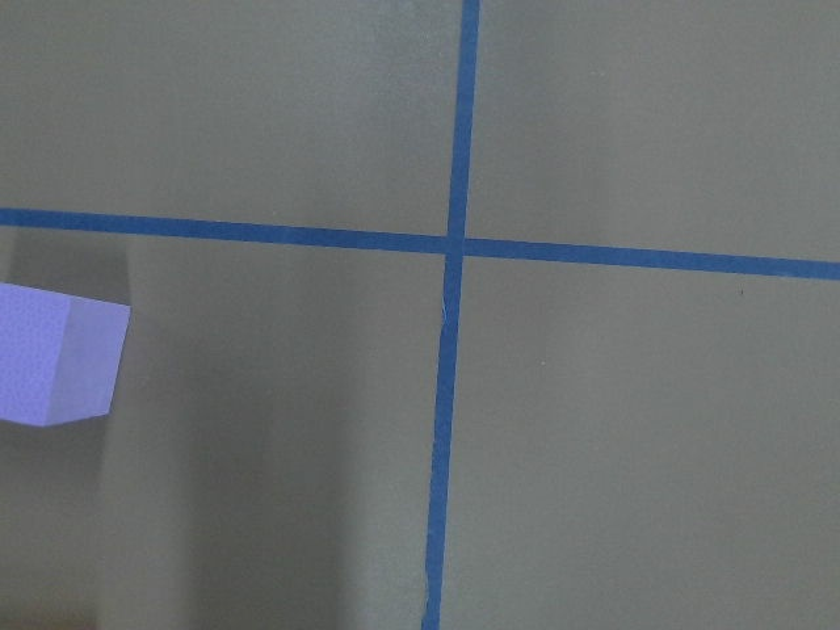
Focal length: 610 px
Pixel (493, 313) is 0.0 centimeters above the table.
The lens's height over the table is 34.0 centimeters.
